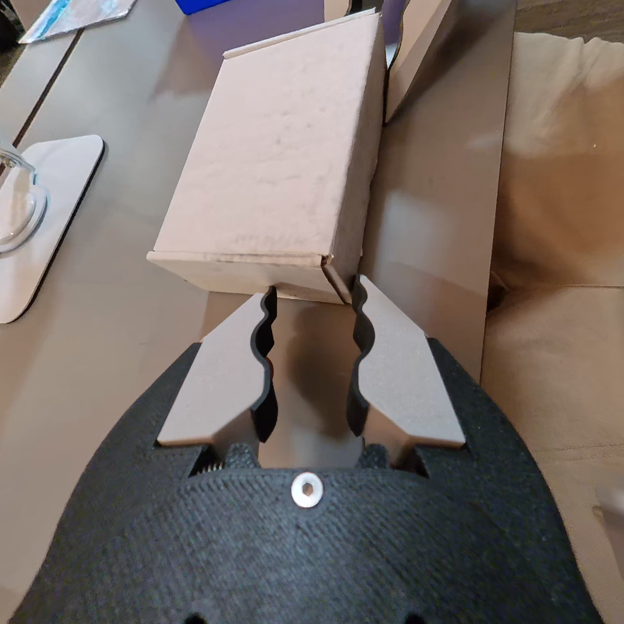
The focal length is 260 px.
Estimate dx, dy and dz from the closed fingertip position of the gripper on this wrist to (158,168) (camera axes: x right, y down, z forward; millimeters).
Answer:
(-150, -125, 102)

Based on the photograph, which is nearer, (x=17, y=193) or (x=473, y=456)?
(x=473, y=456)

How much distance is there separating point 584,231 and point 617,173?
4.8cm

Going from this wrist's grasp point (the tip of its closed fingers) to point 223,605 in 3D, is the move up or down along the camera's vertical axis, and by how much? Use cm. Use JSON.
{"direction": "down", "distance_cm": 5.7}

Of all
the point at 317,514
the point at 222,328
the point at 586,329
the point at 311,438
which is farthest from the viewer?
the point at 586,329

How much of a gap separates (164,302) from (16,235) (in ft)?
0.752

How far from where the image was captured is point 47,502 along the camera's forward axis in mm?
183

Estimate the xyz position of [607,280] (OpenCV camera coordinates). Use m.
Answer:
(0.204, -0.021, 0.181)

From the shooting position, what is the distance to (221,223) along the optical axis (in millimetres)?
137

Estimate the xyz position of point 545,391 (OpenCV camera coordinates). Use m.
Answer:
(0.157, 0.054, 0.176)

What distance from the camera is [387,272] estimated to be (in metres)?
0.157

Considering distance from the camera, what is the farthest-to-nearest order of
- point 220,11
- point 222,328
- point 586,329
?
point 220,11
point 586,329
point 222,328

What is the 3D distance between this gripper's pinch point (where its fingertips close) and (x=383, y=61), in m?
0.148

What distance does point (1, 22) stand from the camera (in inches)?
107.89

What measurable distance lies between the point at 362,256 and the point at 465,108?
12.1cm

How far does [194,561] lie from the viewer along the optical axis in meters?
0.042

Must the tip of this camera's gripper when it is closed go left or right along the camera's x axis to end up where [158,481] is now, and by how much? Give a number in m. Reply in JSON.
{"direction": "left", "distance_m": 0.032}

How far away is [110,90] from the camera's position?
1.085ft

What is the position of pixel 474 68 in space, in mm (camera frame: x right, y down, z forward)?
(111, -166, 178)

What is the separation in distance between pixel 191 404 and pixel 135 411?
0.047 feet

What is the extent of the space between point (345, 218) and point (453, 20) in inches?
8.15

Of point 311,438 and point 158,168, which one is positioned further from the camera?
point 158,168

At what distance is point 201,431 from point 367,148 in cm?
16.3

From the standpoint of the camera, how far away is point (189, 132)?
0.840ft

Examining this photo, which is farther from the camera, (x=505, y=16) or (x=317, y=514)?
(x=505, y=16)

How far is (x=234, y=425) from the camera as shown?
66mm

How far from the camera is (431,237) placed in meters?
0.155
